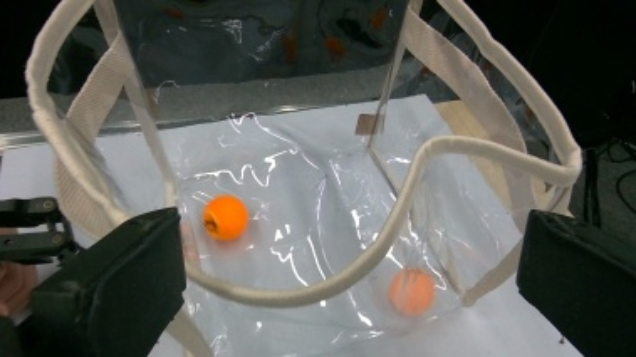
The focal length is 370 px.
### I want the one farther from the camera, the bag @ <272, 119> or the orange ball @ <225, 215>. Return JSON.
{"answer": "bag"}

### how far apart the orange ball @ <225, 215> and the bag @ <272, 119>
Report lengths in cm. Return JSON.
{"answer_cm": 15.0}

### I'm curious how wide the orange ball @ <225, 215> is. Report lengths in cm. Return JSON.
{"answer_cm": 3.9}

